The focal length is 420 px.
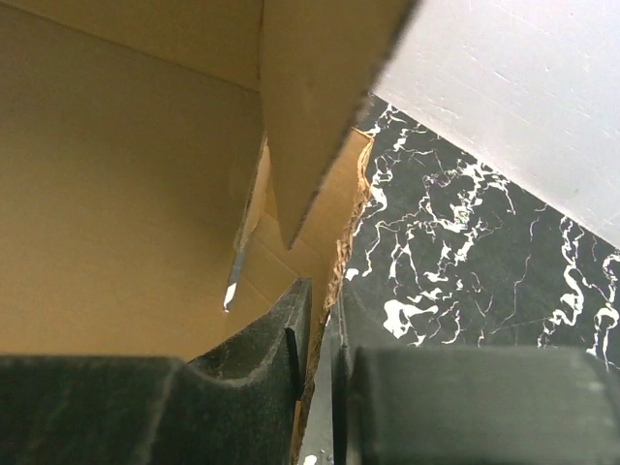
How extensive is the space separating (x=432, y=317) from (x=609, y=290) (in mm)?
236

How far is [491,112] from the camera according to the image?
49.4cm

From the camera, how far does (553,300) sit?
0.390m

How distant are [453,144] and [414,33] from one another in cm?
14.4

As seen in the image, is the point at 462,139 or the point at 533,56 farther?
the point at 462,139

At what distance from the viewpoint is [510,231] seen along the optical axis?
0.443 m

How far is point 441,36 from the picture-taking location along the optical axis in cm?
48.4

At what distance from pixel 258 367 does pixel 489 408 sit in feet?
0.152

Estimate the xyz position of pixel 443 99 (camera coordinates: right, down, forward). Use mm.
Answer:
(169, -168, 519)

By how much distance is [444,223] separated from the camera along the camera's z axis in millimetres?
422

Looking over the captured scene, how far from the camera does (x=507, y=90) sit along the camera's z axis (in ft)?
1.548

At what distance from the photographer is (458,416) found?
3.0 centimetres

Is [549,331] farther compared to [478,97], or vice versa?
[478,97]

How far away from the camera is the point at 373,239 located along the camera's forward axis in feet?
1.246

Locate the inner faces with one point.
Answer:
(75, 175)

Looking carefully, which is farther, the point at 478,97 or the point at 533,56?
the point at 478,97

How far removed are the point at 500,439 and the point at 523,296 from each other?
1.327 feet

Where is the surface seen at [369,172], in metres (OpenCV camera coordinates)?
(0.064, -0.063, 0.442)
